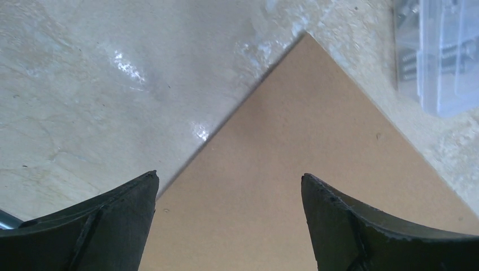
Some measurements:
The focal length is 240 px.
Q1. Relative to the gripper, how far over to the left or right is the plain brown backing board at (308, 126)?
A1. Right: 6.2 cm

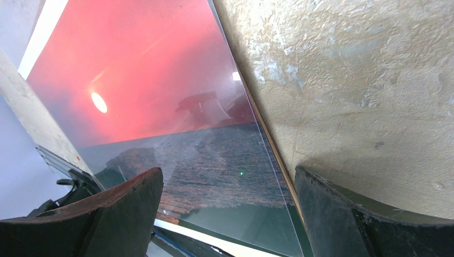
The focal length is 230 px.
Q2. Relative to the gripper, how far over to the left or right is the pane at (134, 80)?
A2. Left: 8.1 cm

